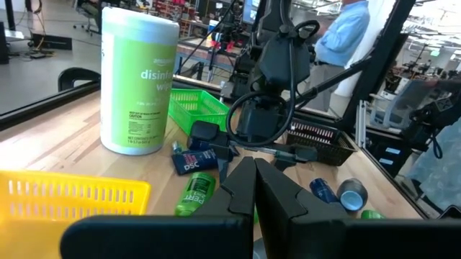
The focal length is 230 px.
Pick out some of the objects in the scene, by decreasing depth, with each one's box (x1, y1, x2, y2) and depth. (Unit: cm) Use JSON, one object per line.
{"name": "green plastic basket", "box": [169, 88, 229, 135], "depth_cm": 61.8}
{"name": "black chair", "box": [58, 68, 101, 92], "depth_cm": 57.9}
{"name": "dark blue can", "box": [309, 178, 339, 204], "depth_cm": 39.3}
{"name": "green soda can", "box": [361, 210, 385, 219], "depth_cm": 35.7}
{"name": "green soda can", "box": [175, 172, 215, 217], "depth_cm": 32.2}
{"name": "disinfecting wipes canister", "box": [101, 7, 179, 155], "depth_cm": 31.6}
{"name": "yellow plastic basket", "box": [0, 171, 151, 258], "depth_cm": 24.4}

